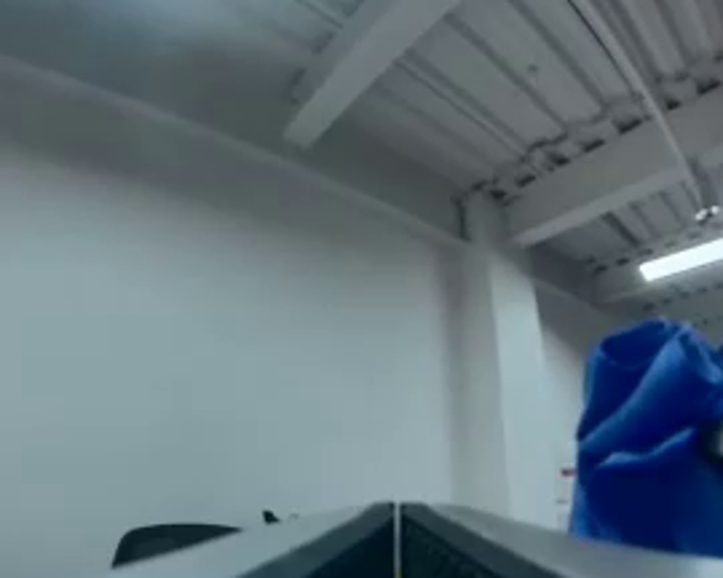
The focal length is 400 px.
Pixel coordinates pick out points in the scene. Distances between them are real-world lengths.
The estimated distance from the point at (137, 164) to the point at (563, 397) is 2.77 meters.
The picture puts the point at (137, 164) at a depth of 1.36 meters.
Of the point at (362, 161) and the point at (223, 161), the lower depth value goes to the point at (223, 161).
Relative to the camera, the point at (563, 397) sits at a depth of 2.53 meters.
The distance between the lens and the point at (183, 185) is 1.45 meters.
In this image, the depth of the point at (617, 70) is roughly 1.67 meters.
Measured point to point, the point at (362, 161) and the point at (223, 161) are 0.74 meters apart.
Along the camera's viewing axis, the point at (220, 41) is 1.58 meters out.
